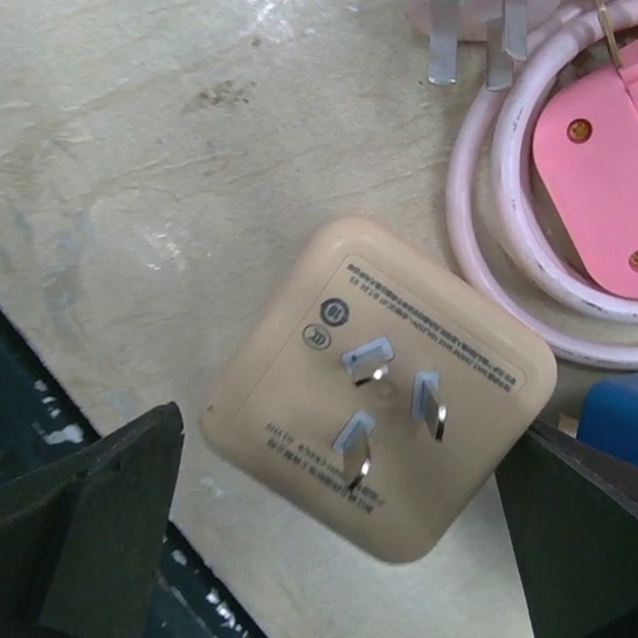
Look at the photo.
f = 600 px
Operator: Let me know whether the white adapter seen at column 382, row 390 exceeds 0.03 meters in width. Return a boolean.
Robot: True
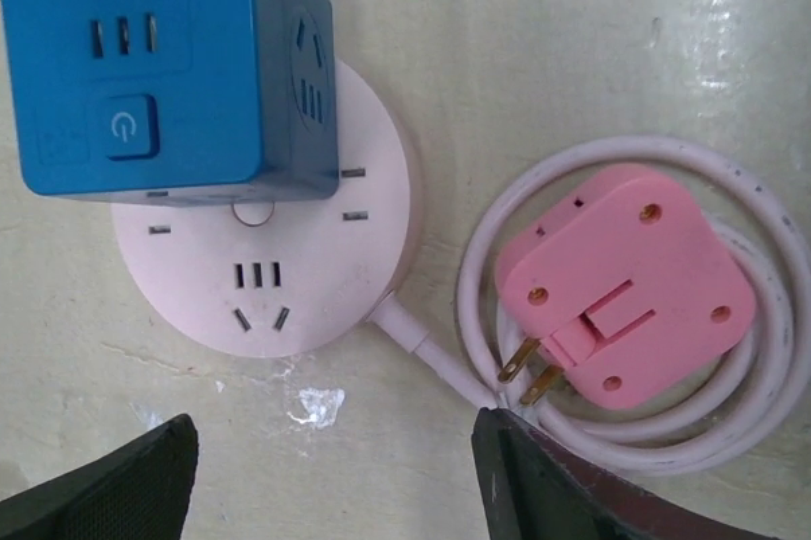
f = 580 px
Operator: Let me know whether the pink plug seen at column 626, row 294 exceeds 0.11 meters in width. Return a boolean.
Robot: False
